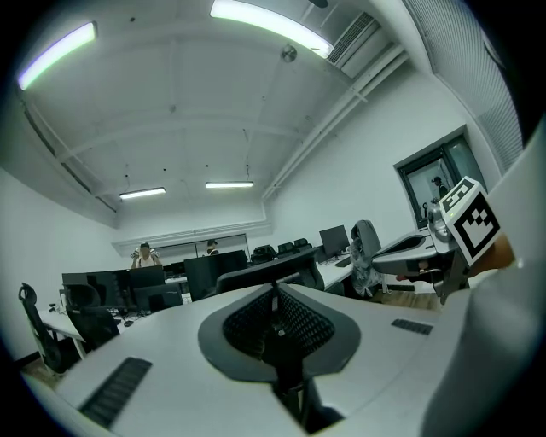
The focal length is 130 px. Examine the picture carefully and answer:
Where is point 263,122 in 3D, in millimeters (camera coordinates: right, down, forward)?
(-198, -1921, 2216)

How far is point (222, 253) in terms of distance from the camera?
1.106 m

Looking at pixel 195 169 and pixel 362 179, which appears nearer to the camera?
pixel 362 179

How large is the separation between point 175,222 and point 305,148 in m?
4.072

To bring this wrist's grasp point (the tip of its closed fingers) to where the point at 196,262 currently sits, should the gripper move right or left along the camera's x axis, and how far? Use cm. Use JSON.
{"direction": "left", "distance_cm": 62.8}

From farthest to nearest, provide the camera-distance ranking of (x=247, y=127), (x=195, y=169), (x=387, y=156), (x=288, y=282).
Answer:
1. (x=195, y=169)
2. (x=247, y=127)
3. (x=387, y=156)
4. (x=288, y=282)

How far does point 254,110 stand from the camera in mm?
1922

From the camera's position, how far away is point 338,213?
2359mm

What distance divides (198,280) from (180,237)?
128.89 inches

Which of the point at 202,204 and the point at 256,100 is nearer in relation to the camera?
the point at 256,100

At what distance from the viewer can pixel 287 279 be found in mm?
266

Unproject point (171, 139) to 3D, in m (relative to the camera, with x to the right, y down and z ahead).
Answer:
(-2.017, -1.568, 1.913)

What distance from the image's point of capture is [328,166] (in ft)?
7.802

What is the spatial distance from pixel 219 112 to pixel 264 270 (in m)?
2.645

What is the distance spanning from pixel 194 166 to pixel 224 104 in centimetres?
177.2

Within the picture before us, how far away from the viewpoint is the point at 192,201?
12.215 feet

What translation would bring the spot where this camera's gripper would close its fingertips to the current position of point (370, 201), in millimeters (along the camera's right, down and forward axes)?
(1554, -337, 1660)

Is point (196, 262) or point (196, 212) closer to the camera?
point (196, 262)

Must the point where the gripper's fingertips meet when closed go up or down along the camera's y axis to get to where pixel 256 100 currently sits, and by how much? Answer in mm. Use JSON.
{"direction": "up", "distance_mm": 2078}

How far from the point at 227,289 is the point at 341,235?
2060mm

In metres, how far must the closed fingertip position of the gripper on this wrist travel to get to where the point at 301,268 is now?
0.284

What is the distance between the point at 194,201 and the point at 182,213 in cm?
53.4

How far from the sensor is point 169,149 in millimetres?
2113

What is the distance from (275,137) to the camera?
2697mm

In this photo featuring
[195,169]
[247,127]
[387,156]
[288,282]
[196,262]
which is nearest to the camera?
[288,282]

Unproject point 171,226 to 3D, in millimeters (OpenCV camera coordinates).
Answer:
(-3068, 241, 3322)

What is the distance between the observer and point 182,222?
3499 mm
